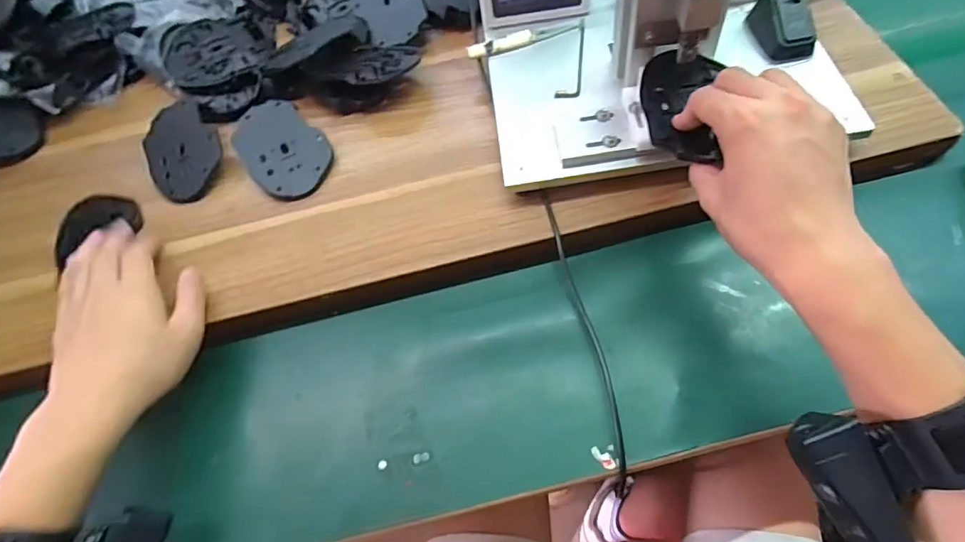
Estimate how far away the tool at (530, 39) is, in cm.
47.9
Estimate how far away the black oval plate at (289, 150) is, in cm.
46.2
